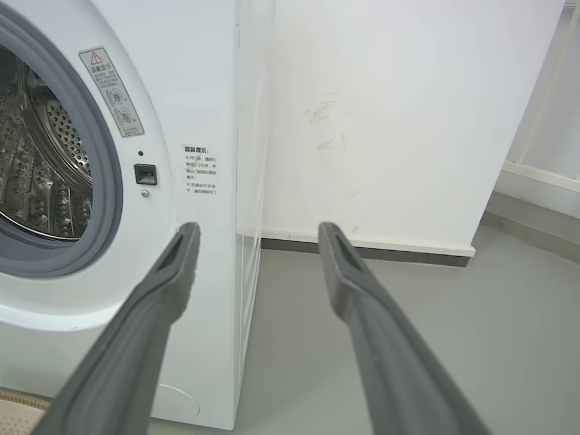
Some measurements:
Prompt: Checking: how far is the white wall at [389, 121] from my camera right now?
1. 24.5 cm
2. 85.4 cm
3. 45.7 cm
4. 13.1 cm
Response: 2

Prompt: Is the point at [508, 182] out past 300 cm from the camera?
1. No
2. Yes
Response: 1

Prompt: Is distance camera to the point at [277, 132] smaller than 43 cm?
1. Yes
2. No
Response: 2

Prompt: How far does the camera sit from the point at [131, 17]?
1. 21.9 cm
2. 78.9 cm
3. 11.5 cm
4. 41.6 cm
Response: 1

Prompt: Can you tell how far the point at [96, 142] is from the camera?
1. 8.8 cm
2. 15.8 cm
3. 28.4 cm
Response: 3

